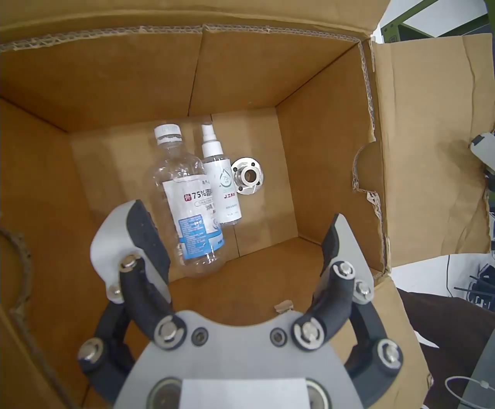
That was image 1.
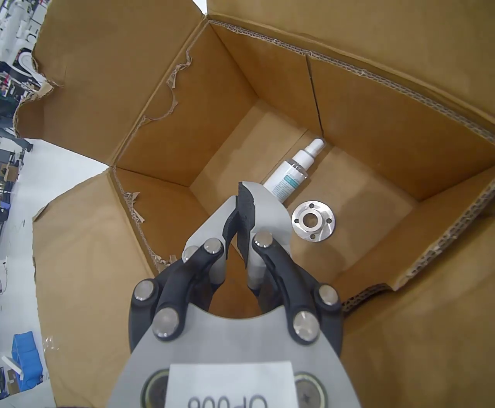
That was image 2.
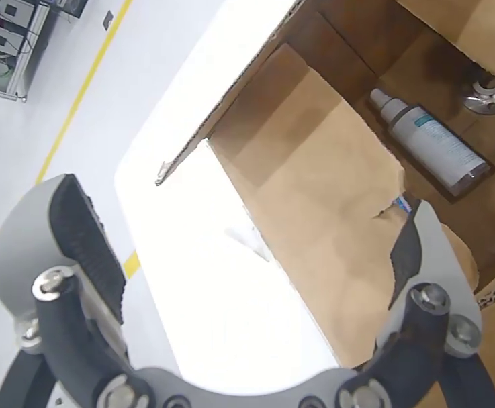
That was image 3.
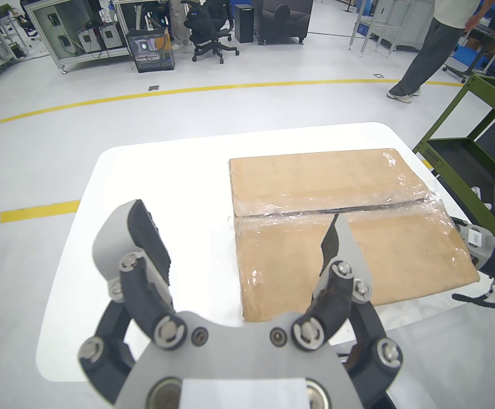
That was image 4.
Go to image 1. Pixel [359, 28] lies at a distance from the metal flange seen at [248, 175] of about 19.1 cm.
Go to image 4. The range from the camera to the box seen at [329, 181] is 25.1 cm.
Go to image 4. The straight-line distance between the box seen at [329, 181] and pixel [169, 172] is 42.1 cm.
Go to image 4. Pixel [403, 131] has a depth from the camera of 175.4 cm.
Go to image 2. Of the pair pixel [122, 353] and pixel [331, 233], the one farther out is pixel [331, 233].
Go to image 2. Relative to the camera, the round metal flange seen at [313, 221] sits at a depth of 25.4 cm.
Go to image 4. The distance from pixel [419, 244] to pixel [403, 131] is 225.6 cm.
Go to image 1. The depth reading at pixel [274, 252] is 29.2 cm.
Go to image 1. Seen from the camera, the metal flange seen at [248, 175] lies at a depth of 27.4 cm.
